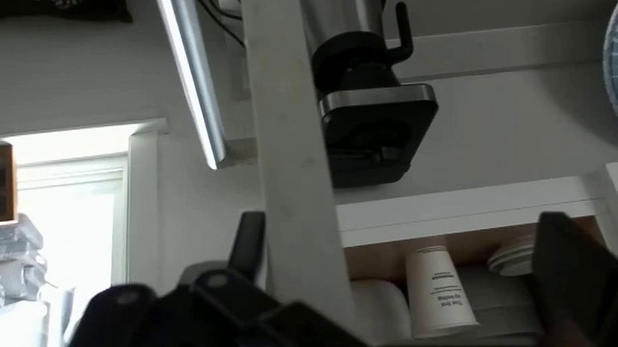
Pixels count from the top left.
The camera sees the cup @ (441,292) at a depth of 22.4 inches.
Between the spot at (125,282) and the brown bottom shelf @ (379,257), the one that lies farther from the camera is the spot at (125,282).
Between the spot at (460,155) and the spot at (555,207), the object deeper in the scene is the spot at (460,155).
